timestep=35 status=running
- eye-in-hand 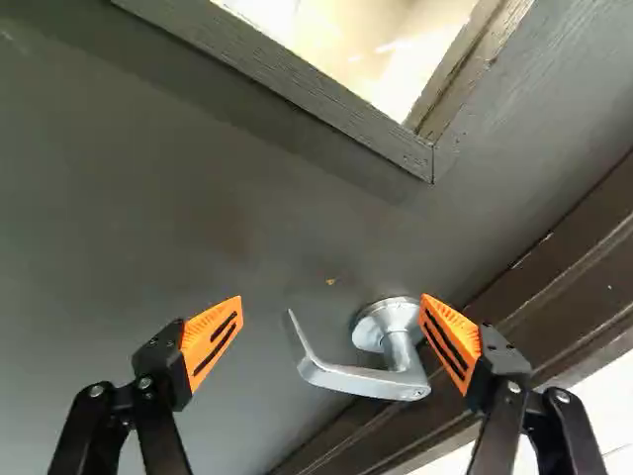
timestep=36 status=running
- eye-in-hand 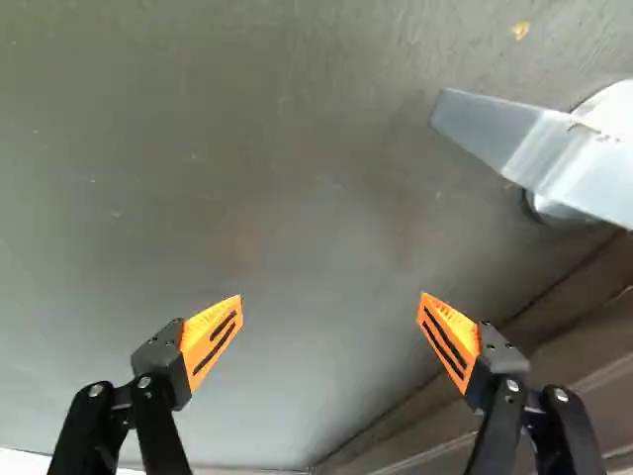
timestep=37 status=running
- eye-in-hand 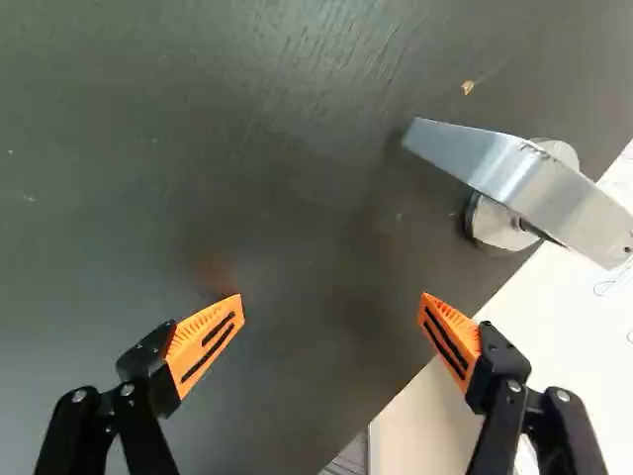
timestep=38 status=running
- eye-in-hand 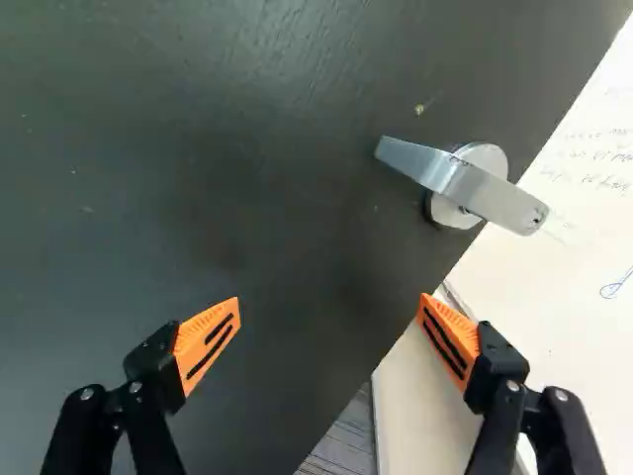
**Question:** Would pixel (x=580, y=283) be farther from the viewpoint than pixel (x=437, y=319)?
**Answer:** yes

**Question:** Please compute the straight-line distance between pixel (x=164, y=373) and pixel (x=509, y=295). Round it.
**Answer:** about 80 cm

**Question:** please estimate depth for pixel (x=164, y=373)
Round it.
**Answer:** about 11 cm

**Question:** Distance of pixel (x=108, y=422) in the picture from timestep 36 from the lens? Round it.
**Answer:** about 10 cm

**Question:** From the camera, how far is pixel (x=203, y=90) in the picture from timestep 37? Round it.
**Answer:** about 13 cm

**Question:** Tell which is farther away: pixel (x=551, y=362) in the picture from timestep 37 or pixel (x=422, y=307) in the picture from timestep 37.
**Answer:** pixel (x=551, y=362) in the picture from timestep 37

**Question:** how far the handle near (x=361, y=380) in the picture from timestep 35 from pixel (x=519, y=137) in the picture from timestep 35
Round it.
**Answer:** about 21 cm

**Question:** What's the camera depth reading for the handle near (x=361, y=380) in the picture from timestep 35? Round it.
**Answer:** about 18 cm

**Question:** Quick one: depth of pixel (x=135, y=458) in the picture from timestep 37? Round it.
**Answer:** about 7 cm

